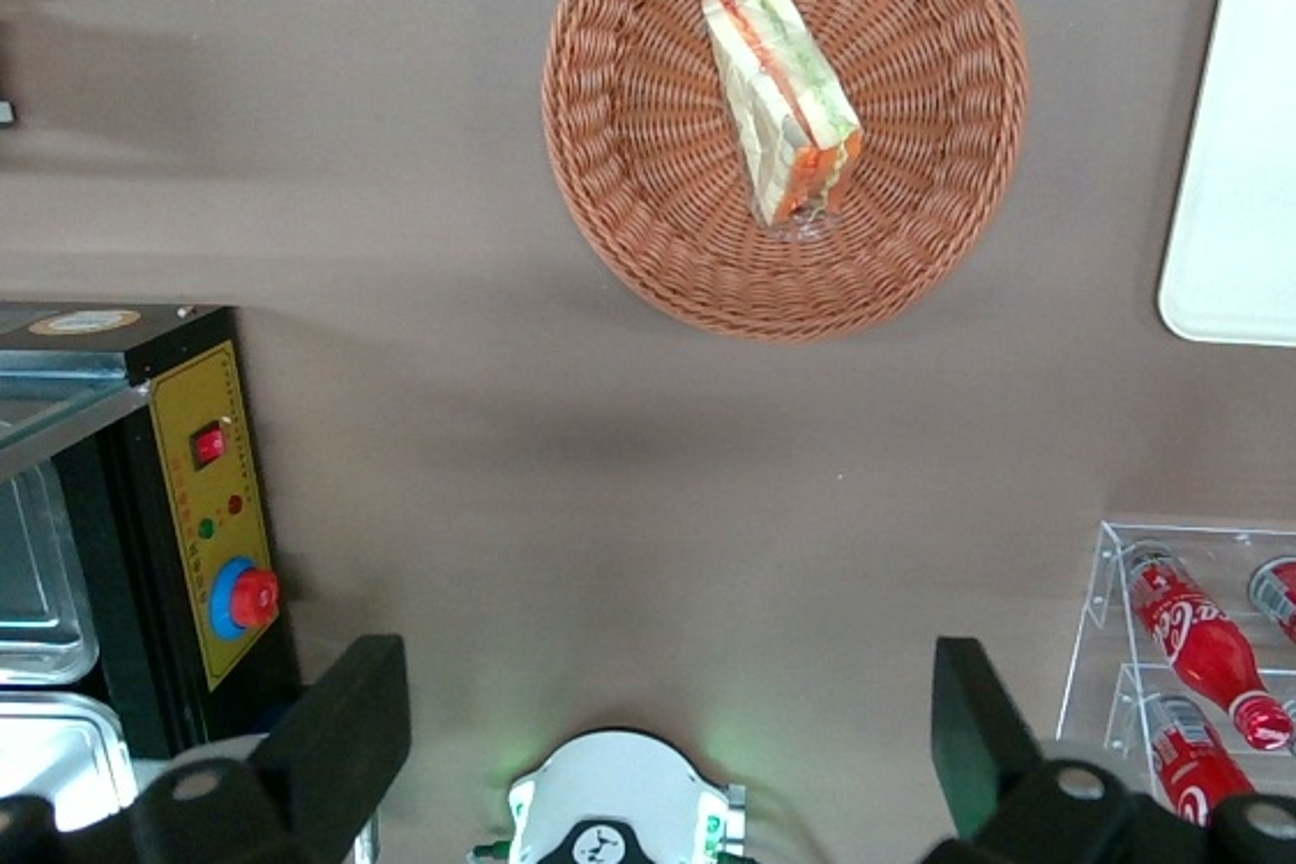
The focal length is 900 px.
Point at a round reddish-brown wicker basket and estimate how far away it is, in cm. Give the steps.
Location: (626, 146)
Opposite edges: (543, 89), (1027, 89)
Span in the image = 1027 - 543 = 484 px
Physical span ≈ 29.1 cm
Depth = focal length * physical span / span in the image = 900 * 29.1 / 484 = 54.1 cm
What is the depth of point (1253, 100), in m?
0.581
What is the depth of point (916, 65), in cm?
57.4
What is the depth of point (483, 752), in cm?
76.4
